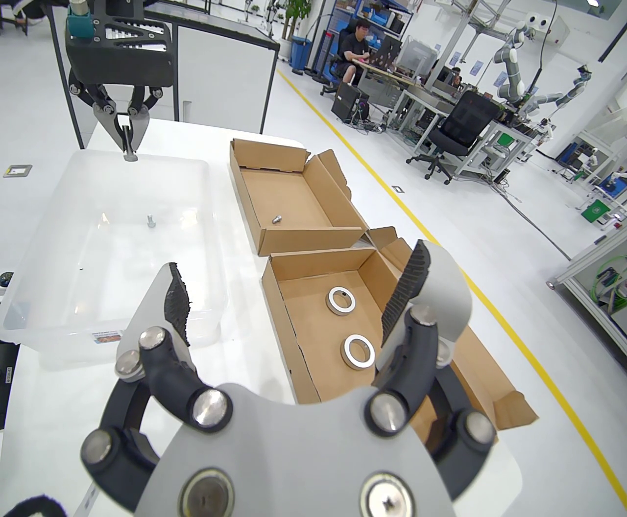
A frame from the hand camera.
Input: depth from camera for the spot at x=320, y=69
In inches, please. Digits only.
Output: 182.3
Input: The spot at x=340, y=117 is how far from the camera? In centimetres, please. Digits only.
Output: 356.4
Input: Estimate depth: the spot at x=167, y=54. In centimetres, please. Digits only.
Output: 15.8
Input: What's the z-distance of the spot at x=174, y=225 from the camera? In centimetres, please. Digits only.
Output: 42.1
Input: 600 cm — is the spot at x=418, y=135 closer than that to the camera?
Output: yep
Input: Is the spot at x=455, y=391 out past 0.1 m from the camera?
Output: nope
